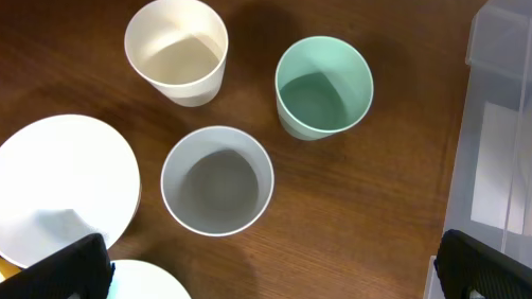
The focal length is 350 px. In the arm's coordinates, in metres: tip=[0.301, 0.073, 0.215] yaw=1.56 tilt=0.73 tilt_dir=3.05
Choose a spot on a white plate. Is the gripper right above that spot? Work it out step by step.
White plate: at (58, 195)
Where the gripper would land: (258, 231)
Gap right in the image ≈ -0.180 m
Gap up in the image ≈ 0.030 m
Image right, in the arm's axes = (cos(yaw), sin(yaw)) = (cos(1.56), sin(1.56)) = (0.011, 1.000)
Image up, in the arm's axes = (-sin(yaw), cos(yaw)) = (-1.000, 0.011)
Move = gap right × image right + gap up × image up = -0.180 × (0.011, 1.000) + 0.030 × (-1.000, 0.011) = (-0.032, -0.180) m
Goal = tip + move = (0.301, 0.073) + (-0.032, -0.180) = (0.269, -0.107) m
Distance to move = √((-0.032)² + (-0.180)²) = 0.183 m
Lined up (within 0.02 m)? 0.183 ≥ 0.02, so no
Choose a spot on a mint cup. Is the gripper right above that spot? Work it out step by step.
Mint cup: at (322, 78)
Where the gripper would land: (258, 231)
Gap right in the image ≈ 0.057 m
Gap up in the image ≈ 0.142 m
Image right, in the arm's axes = (cos(yaw), sin(yaw)) = (cos(1.56), sin(1.56)) = (0.011, 1.000)
Image up, in the arm's axes = (-sin(yaw), cos(yaw)) = (-1.000, 0.011)
Move = gap right × image right + gap up × image up = 0.057 × (0.011, 1.000) + 0.142 × (-1.000, 0.011) = (-0.141, 0.059) m
Goal = tip + move = (0.301, 0.073) + (-0.141, 0.059) = (0.160, 0.132) m
Distance to move = √((-0.141)² + 0.059²) = 0.153 m
Lined up (within 0.02 m)? 0.153 ≥ 0.02, so no
